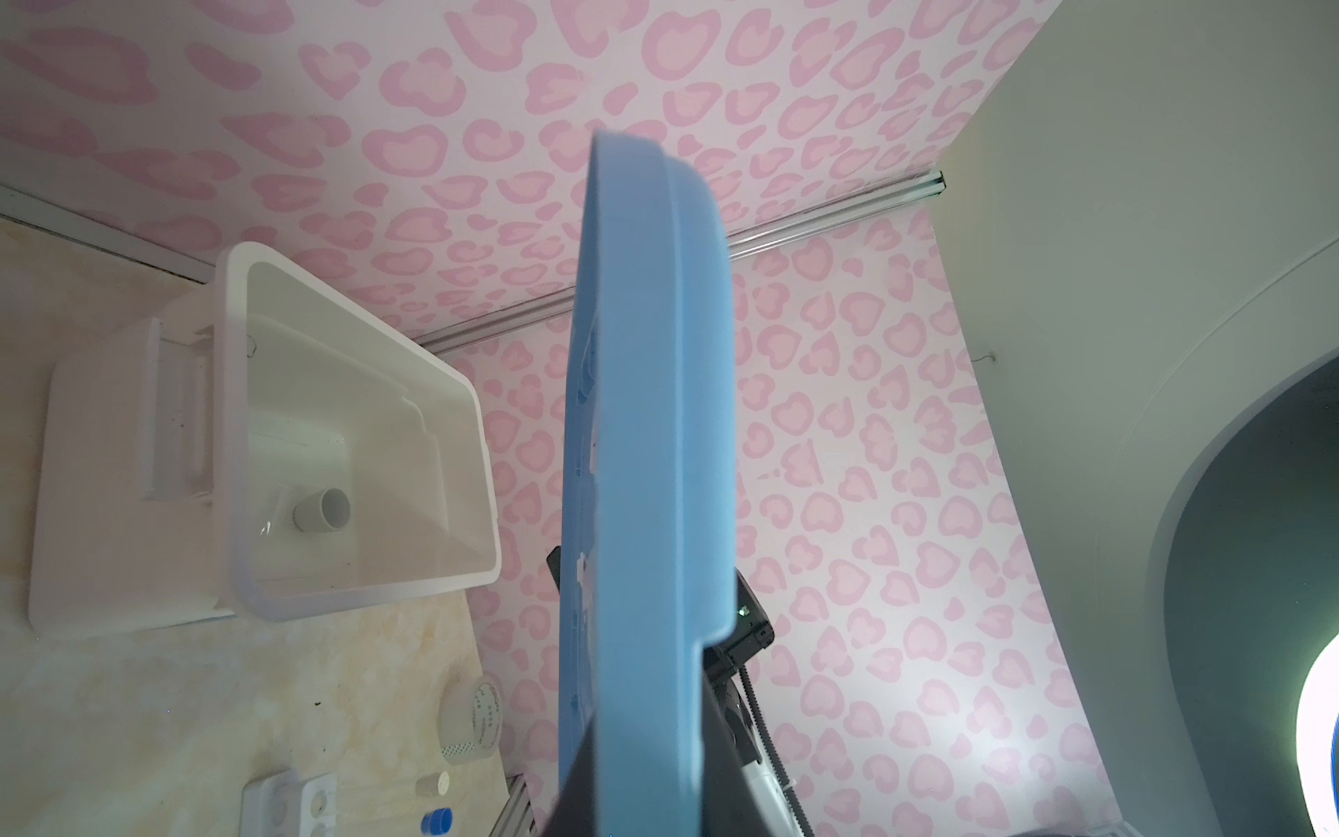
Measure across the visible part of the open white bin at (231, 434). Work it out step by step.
Real size ≈ 22.3 cm
Edge pixels: (241, 244), (268, 620)
Size in pixels = √((268 − 241)² + (620 − 244)²) = 377 px
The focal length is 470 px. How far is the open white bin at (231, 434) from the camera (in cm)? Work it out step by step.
Distance = focal length × real size ÷ size in pixels = 470 × 22.3 ÷ 377 = 27.8 cm
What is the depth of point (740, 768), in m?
0.065
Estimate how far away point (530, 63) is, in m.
0.388
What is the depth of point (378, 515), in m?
0.567
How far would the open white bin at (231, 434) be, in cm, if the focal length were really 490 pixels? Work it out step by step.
Distance = focal length × real size ÷ size in pixels = 490 × 22.3 ÷ 377 = 29.0 cm
